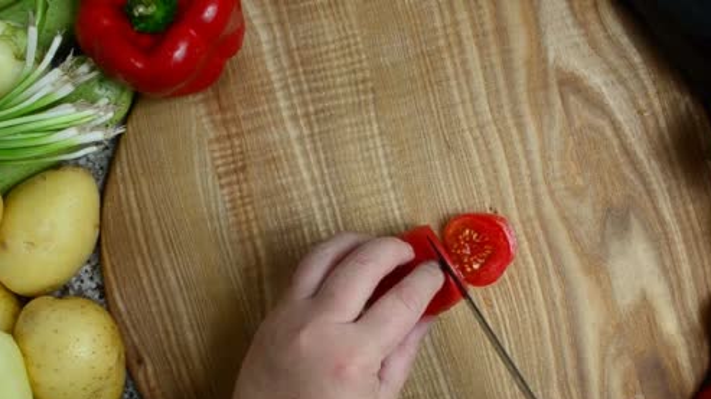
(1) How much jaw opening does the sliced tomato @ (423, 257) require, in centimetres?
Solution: approximately 5.4 cm
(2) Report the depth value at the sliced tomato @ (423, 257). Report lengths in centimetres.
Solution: approximately 87.7 cm
